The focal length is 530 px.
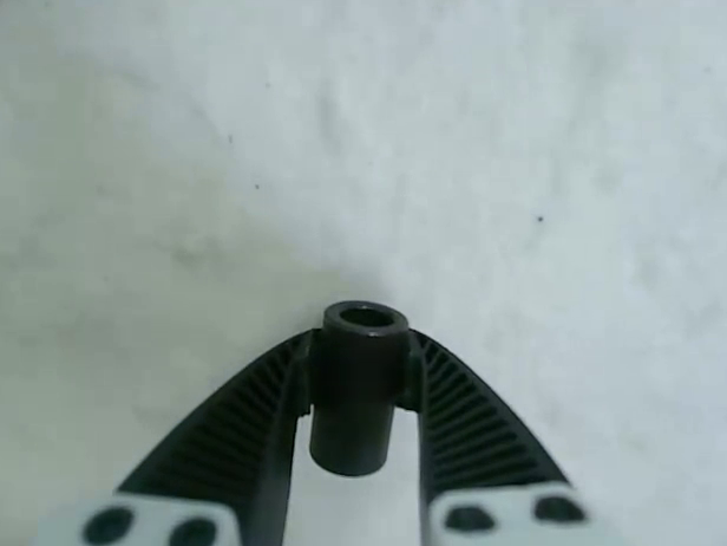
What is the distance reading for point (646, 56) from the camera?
0.115 meters

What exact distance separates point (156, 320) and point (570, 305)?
0.101m

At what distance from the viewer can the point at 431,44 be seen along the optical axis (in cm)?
11.5

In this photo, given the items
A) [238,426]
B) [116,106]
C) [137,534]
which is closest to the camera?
[137,534]

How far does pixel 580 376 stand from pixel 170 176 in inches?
4.34

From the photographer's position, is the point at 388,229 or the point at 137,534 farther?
the point at 388,229

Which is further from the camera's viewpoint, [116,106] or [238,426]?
[116,106]

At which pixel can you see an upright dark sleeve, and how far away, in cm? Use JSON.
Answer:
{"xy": [357, 402], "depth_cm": 11.4}

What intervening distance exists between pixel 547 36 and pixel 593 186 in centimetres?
3.5

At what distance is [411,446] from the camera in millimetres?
140

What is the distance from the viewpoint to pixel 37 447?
13.9 cm

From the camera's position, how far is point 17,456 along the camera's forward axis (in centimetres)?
14.0

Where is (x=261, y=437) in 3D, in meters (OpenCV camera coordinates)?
(-0.018, 0.028, 0.092)

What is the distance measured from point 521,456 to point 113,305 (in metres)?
0.099

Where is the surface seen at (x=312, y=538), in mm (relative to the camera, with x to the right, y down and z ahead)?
(-14, 72, 146)

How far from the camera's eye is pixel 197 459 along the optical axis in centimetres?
8.7

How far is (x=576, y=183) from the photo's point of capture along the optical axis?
122 mm

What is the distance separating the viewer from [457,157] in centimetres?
12.1
